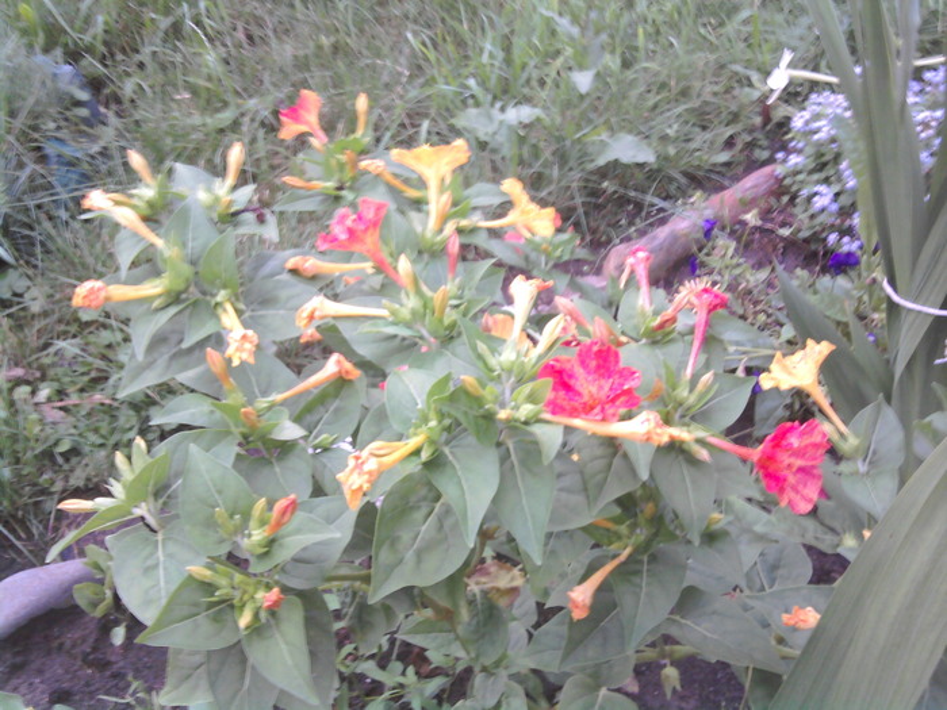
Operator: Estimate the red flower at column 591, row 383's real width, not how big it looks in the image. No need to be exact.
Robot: 5 centimetres
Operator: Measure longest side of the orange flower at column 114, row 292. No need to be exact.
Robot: 5 centimetres
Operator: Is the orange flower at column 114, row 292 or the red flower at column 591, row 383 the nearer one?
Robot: the red flower
